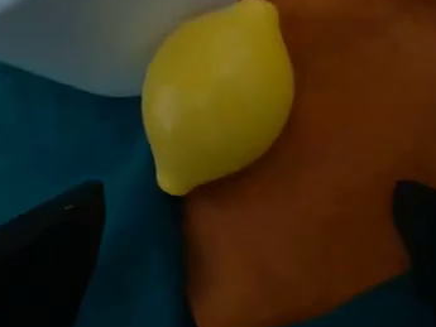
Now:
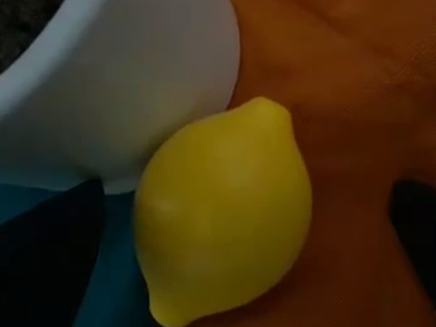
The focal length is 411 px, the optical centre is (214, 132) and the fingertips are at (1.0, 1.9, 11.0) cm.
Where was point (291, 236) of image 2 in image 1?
[277, 110]
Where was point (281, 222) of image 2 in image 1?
[267, 97]
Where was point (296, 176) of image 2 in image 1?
[280, 63]
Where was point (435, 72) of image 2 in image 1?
out of view
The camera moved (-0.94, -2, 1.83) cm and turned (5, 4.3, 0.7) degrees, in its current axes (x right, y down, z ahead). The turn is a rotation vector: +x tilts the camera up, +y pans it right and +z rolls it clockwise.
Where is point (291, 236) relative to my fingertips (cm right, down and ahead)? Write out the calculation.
Match in image 1: (277, 110)
Lens distortion: small
With the camera's turn undone = (277, 110) rotated by (-5, -4.3, -0.7) degrees = (246, 145)
Disparity in y = 145 - 236 = -91 px
Pixels from centre = 145 - 132 = 13 px
Depth = (focal length * move down - pixels from centre * move ahead) / disparity = (411 * (-2) - 13 * 1.83) / (-91) = (-822 - 23.79) / (-91) = -845.79 / (-91) = 9.3 cm
Right of the camera = (x - centre x) * depth / focal length = (291 - 214) * 9.3 / 411 = 1.7 cm
Down from the camera = (y - centre y) * depth / focal length = (236 - 132) * 9.3 / 411 = 2.4 cm
Offset = (right, down, depth) - fingertips = (1.7, 2.4, 9.3) - (1.0, 1.9, 11.0) = (0.7, 0.5, -1.7) cm
Is that point where the fingertips would close? yes
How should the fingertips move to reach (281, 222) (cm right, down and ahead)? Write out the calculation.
Match in image 1: (267, 97)
Lens distortion: small
With the camera's turn undone = (267, 97) rotated by (-5, -4.3, -0.7) degrees = (236, 133)
Disparity in y = 133 - 222 = -89 px
Pixels from centre = 133 - 132 = 1 px
Depth = (focal length * move down - pixels from centre * move ahead) / disparity = (411 * (-2) - 1 * 1.83) / (-89) = (-822 - 1.83) / (-89) = -823.83 / (-89) = 9.3 cm
Right of the camera = (x - centre x) * depth / focal length = (281 - 214) * 9.3 / 411 = 1.5 cm
Down from the camera = (y - centre y) * depth / focal length = (222 - 132) * 9.3 / 411 = 2.0 cm
Offset = (right, down, depth) - fingertips = (1.5, 2.0, 9.3) - (1.0, 1.9, 11.0) = (0.5, 0.1, -1.7) cm
Is that point where the fingertips would close? yes
